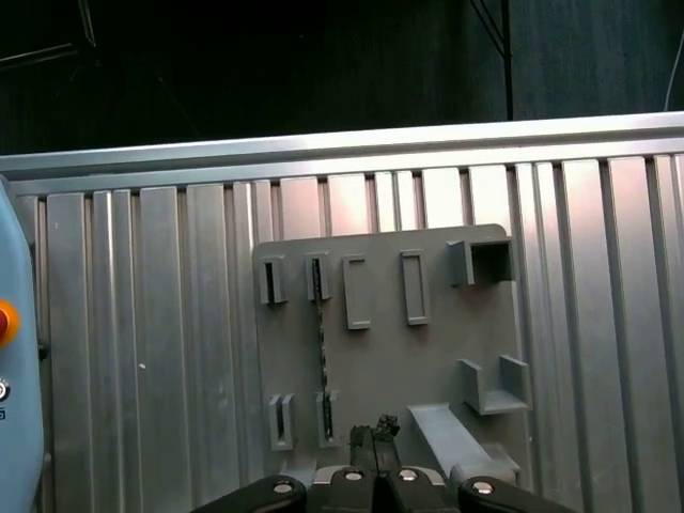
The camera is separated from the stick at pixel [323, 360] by 33.6 cm.
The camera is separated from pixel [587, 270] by 35.2 cm.
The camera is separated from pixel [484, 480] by 11.1 cm.
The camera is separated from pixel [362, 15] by 124.6 cm.
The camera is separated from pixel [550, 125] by 35.8 cm.
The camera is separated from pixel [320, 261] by 32.4 cm.
